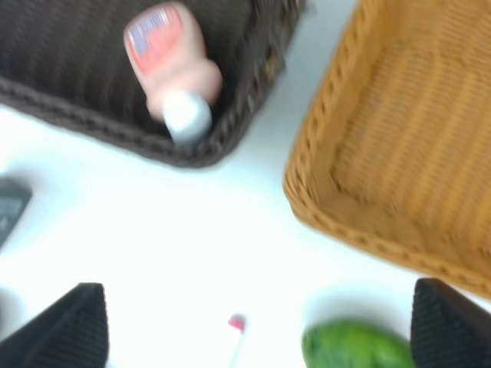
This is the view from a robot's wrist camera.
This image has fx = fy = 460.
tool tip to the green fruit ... 19.8cm.
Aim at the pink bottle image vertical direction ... Up.
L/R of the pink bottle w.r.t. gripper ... Left.
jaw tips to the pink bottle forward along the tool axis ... 21.9cm.
